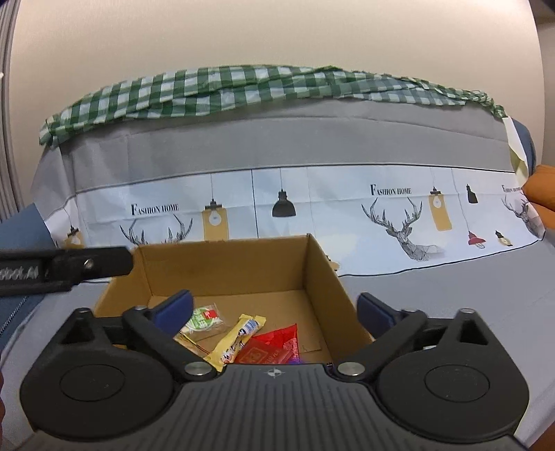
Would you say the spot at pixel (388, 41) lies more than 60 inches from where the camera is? Nope.
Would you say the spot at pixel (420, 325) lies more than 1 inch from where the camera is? Yep.
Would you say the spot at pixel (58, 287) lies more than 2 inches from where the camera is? Yep.
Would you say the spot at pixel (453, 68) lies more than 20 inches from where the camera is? Yep.
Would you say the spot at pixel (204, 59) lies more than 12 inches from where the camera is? Yep.
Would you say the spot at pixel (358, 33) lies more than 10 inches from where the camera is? Yep.
